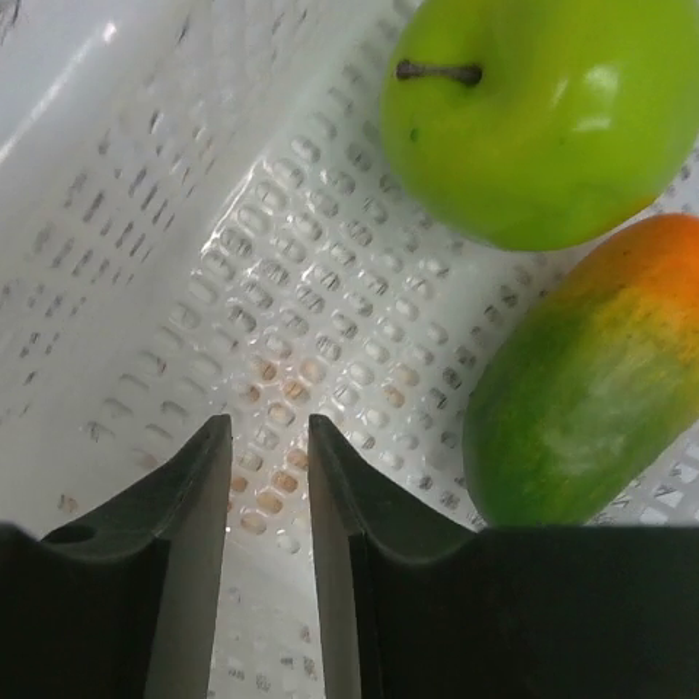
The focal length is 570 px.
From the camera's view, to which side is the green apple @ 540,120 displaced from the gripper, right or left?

Right.

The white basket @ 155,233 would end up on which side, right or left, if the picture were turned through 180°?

Right.

